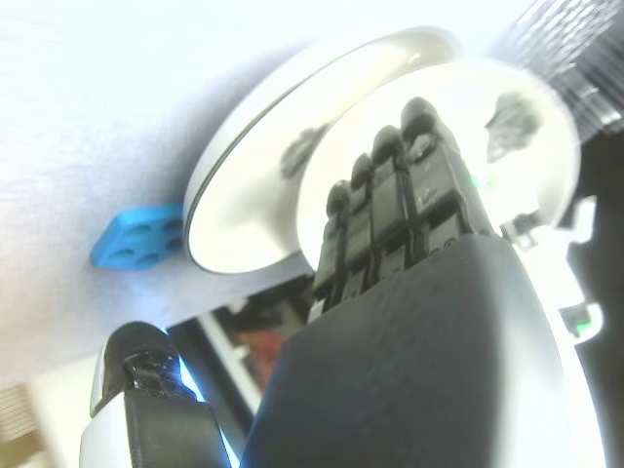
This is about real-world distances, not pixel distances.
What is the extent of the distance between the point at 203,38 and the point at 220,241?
10.3 cm

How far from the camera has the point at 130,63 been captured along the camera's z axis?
0.10 metres

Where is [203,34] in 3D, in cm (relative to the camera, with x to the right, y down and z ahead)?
(-4.3, -7.1, 10.4)

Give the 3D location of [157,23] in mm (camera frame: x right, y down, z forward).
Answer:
(-52, -67, 93)

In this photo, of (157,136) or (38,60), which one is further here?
(157,136)

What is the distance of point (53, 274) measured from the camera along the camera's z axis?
0.503 ft

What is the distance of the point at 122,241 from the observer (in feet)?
0.51

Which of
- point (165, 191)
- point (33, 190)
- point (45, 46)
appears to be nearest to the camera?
point (45, 46)

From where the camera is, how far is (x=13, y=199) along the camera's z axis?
109 millimetres

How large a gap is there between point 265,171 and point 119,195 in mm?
72

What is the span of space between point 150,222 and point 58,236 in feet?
0.12

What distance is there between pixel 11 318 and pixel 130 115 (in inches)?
5.29

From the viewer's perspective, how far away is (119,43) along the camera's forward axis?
91 mm

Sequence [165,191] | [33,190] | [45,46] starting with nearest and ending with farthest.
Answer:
[45,46], [33,190], [165,191]

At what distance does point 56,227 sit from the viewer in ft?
0.43

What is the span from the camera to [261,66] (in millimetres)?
130

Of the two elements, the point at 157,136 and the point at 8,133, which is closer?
the point at 8,133

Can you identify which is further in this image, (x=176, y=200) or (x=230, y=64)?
(x=176, y=200)

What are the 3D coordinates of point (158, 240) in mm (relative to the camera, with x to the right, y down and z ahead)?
(-95, -5, 174)

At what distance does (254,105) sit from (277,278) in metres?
0.32

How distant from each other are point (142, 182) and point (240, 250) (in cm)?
7.6

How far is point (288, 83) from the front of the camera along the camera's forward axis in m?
0.11

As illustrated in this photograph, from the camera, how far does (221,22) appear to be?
4.14 inches
